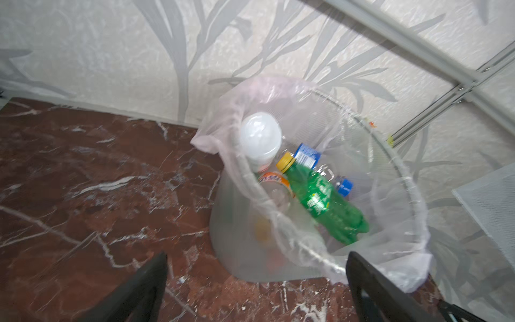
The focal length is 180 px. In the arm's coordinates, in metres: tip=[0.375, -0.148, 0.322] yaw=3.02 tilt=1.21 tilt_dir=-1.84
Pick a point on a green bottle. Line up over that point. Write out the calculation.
Green bottle: pixel (340, 217)
Where the gripper would land: (187, 310)
Offset right in the picture ≈ 0.170 m
Offset up in the picture ≈ 0.090 m
Picture right, in the arm's axes = (cos(yaw), sin(yaw)) = (cos(3.02), sin(3.02)) = (-0.993, 0.121)
Picture up, in the arm's axes = (-sin(yaw), cos(yaw)) = (-0.121, -0.993)
Move = offset right · picture right + offset up · picture up = 0.170 · (-0.993, 0.121) + 0.090 · (-0.121, -0.993) = (-0.180, -0.069) m
New position = tip + move = (0.375, -0.148) + (-0.180, -0.069) = (0.195, -0.217) m
Length of the move = √((-0.180)² + (-0.069)²) = 0.193 m
Already lined up (within 0.02 m)? 0.193 ≥ 0.02, so no
